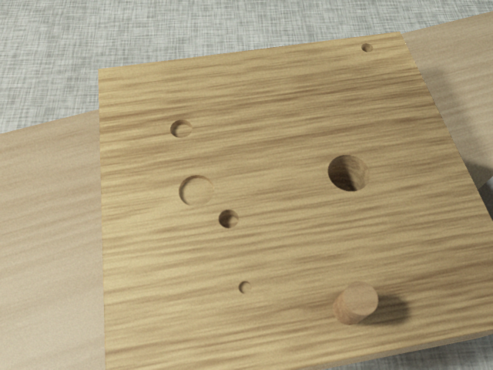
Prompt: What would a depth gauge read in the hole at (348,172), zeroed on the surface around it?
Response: 1.4 inches

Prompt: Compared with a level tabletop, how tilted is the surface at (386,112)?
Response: 0 deg

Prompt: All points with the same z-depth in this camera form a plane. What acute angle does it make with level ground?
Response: 28 deg

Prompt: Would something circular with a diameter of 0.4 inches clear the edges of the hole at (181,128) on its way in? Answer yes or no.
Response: Yes

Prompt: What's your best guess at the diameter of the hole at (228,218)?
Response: 0.5 inches

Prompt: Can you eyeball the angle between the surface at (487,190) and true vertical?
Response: 0 deg

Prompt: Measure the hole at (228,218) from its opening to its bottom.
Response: 0.4 inches

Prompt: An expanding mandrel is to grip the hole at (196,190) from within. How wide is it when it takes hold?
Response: 0.8 inches

